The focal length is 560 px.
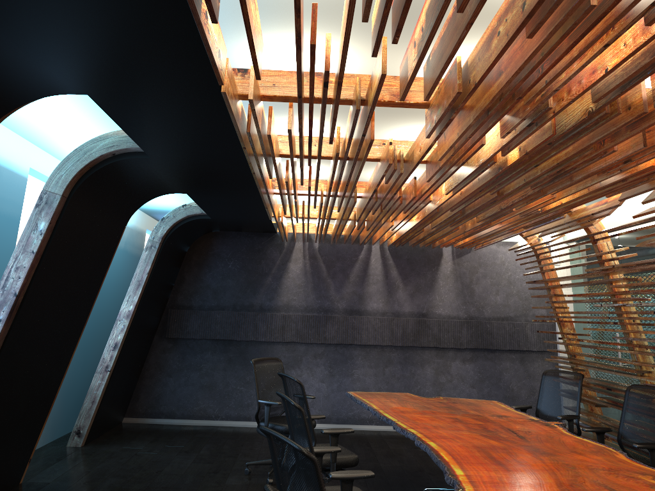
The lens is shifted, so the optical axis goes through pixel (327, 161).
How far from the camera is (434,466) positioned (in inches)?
270

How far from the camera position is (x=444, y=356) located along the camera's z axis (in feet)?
30.3

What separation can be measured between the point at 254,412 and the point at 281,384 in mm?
2547

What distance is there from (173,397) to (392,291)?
3.91 m

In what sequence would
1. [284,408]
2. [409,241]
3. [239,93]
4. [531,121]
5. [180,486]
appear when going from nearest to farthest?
[531,121], [239,93], [284,408], [180,486], [409,241]

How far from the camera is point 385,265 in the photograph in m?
9.57

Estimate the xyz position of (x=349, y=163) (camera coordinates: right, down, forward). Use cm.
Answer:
(19, 2, 482)

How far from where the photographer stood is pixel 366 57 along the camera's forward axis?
4.05 metres

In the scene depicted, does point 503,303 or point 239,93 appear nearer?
point 239,93

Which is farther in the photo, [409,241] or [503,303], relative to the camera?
[503,303]

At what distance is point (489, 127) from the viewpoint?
11.4 feet

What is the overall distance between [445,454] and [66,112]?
14.7 ft

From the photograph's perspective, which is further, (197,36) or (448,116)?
(448,116)

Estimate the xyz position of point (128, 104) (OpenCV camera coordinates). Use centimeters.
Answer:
(-129, -37, 364)

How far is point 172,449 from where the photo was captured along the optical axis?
7.21m

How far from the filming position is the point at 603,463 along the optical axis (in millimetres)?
3961

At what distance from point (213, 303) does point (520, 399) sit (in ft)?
17.2

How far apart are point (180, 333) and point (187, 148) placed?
18.1 ft

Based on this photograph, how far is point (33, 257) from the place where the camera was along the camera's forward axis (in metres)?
4.57

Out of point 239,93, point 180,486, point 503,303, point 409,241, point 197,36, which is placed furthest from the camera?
point 503,303

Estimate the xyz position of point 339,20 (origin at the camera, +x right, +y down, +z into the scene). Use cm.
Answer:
(8, -89, 354)

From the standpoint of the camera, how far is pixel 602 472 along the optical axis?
3.72 metres

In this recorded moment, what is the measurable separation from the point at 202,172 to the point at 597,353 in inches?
269
